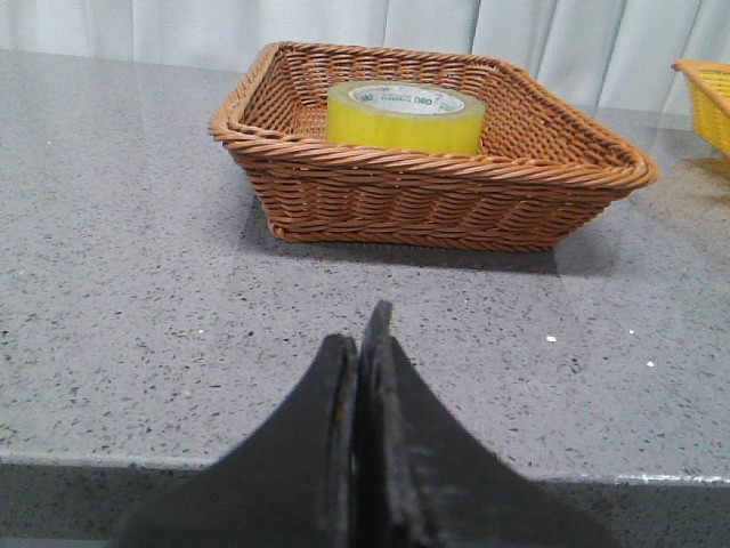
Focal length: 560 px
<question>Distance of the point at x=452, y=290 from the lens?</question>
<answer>29.2 cm from the camera.</answer>
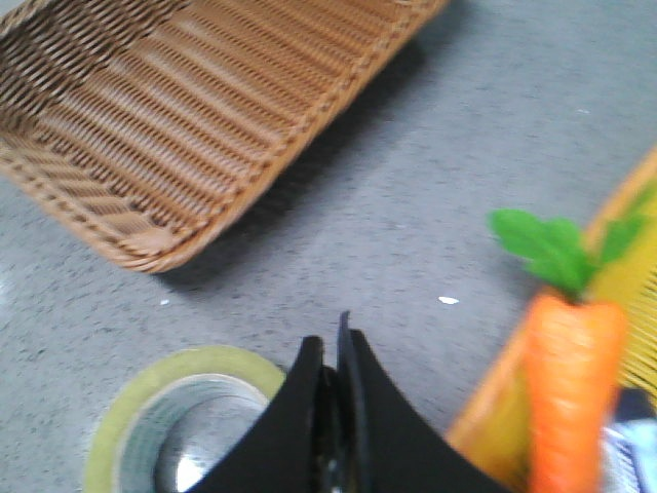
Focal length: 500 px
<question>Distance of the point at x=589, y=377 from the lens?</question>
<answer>22.1 cm from the camera.</answer>
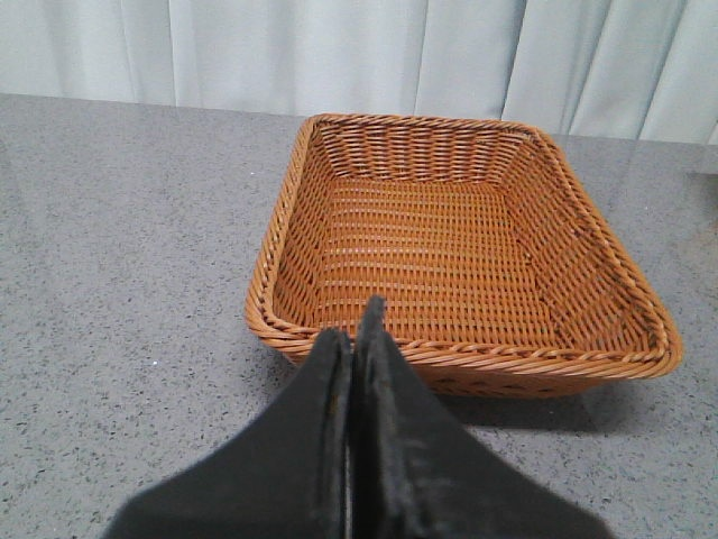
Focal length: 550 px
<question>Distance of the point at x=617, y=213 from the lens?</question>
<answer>56.1 cm from the camera.</answer>
